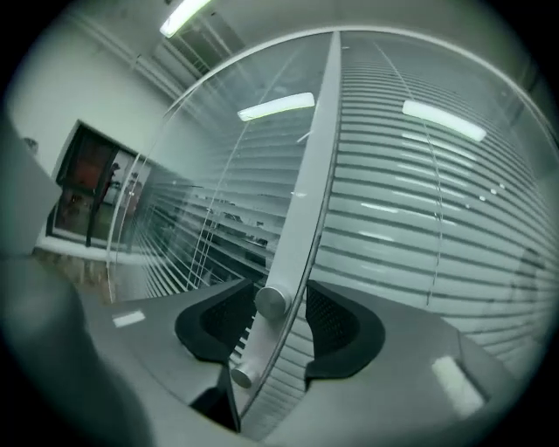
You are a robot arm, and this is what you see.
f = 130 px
<question>How much distance separates the camera from the round metal knob at (271, 302) (millimetres)?</question>
<answer>105 mm</answer>
<question>depth from camera for the point at (342, 210)
(Unit: millimetres)</question>
<answer>152 mm</answer>
<question>How much farther than the point at (276, 270) is the point at (217, 210) from the camera (millimetres)?</question>
<answer>97 mm</answer>
<question>How far away from the viewer does the point at (176, 226) sit (millimetres)?</question>
<answer>270 mm</answer>
<question>closer to camera: the point at (193, 236) or the point at (325, 140)?</question>
<answer>the point at (325, 140)</answer>
